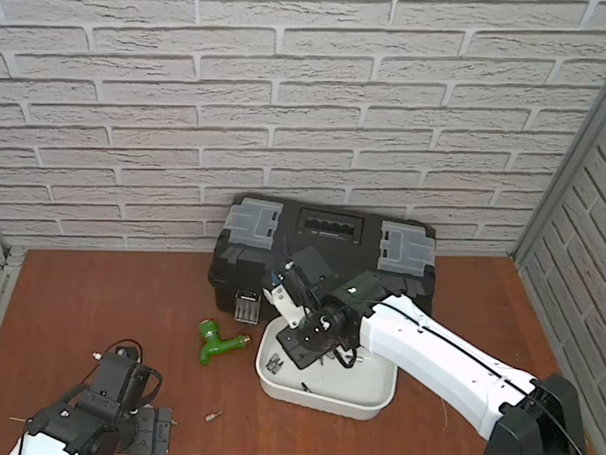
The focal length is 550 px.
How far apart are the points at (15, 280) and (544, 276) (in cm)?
114.8
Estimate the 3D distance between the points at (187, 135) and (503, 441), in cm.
77.8
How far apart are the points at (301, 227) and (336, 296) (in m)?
0.407
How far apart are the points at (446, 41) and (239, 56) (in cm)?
34.3
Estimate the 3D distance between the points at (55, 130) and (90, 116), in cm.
7.6
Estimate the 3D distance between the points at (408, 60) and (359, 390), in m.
0.577
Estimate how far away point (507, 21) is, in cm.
87.7
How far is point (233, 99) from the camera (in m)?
0.980
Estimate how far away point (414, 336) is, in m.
0.578
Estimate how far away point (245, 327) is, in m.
1.074
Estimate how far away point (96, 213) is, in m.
1.180
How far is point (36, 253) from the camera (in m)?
1.232
